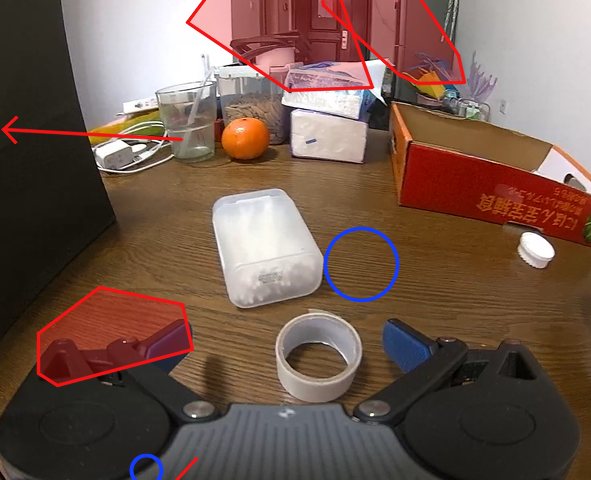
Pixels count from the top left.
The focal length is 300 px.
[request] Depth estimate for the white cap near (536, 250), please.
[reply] 22.4 centimetres.
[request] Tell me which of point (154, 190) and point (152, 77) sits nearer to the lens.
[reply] Point (154, 190).
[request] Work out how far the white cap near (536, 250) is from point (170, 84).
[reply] 299.5 centimetres.
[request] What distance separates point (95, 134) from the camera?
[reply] 46.4 centimetres.
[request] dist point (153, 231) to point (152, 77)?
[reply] 290.9 centimetres.
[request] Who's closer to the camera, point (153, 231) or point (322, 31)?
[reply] Point (153, 231).
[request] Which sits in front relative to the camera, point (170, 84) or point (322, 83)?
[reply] Point (322, 83).
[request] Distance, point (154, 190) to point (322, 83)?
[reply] 24.5 centimetres.
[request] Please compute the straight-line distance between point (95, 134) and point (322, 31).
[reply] 441.6 centimetres.
